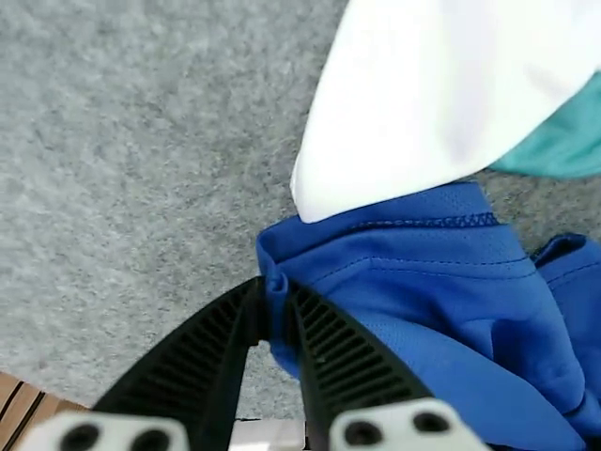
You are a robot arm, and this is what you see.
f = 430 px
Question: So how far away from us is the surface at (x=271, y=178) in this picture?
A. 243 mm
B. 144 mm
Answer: B

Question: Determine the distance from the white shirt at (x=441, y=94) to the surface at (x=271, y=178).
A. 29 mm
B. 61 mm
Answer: B

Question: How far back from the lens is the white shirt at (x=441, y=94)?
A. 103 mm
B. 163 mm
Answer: A

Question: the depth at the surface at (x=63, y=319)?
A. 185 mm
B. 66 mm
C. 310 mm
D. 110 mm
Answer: A

